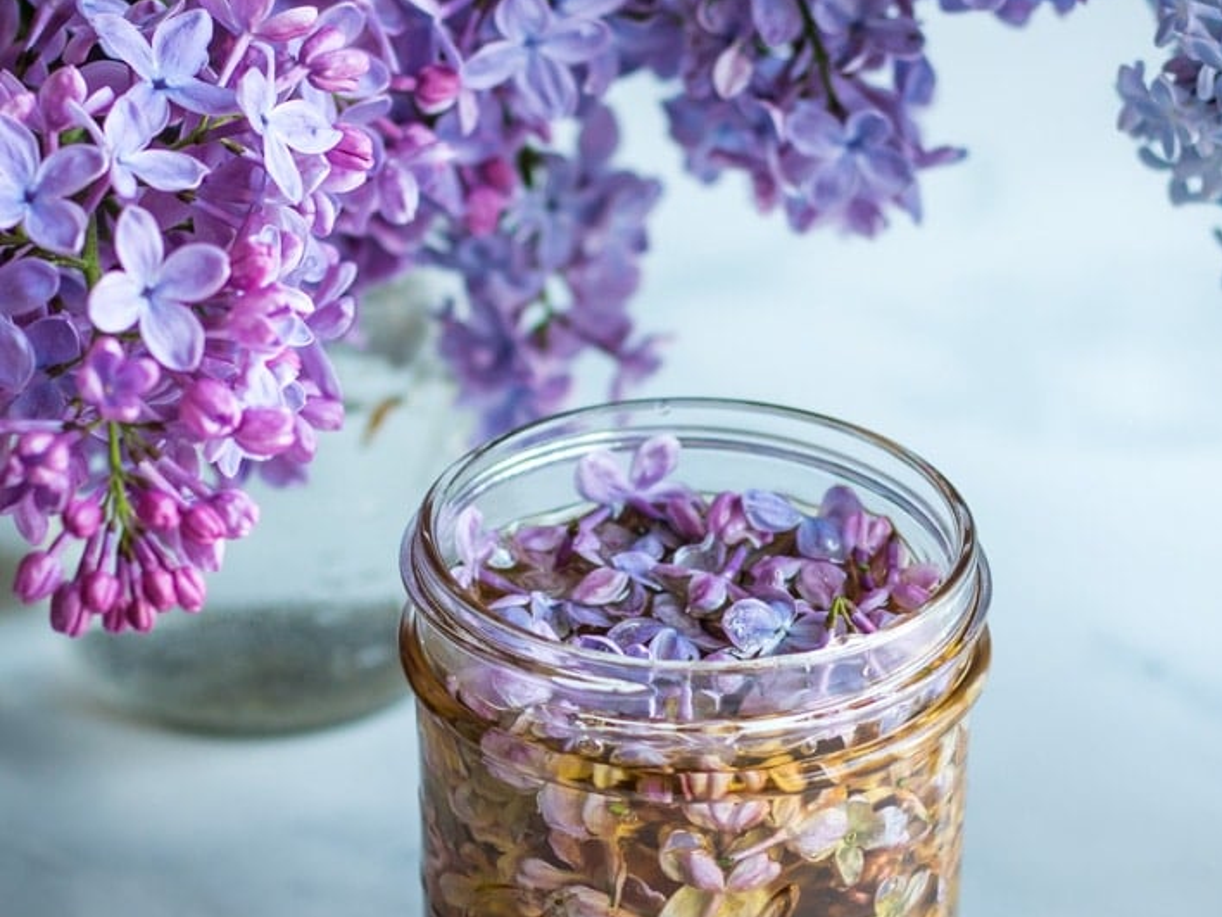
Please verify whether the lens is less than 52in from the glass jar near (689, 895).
Yes.
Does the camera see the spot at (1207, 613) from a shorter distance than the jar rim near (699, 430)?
No.
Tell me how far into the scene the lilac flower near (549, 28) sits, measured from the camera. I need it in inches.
24.3in.
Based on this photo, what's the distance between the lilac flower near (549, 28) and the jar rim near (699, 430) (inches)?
2.8in.
